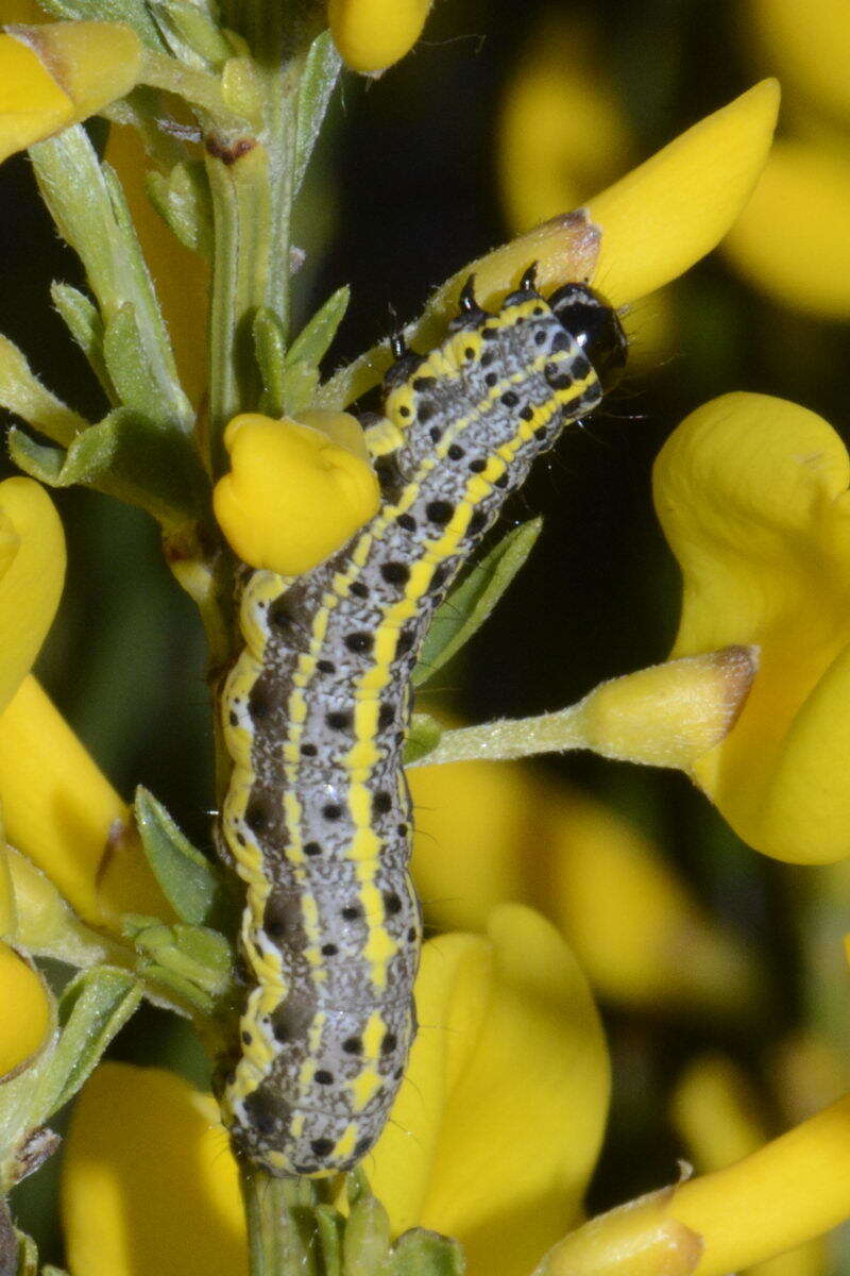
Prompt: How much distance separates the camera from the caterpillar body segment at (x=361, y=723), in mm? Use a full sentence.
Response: Along the camera's viewing axis, the caterpillar body segment at (x=361, y=723) is 82 mm out.

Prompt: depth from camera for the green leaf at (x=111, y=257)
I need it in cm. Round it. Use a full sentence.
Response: Looking through the camera, the green leaf at (x=111, y=257) is about 8 cm away.

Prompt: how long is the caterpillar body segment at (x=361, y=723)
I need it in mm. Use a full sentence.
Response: The longest side of the caterpillar body segment at (x=361, y=723) is approximately 30 mm.

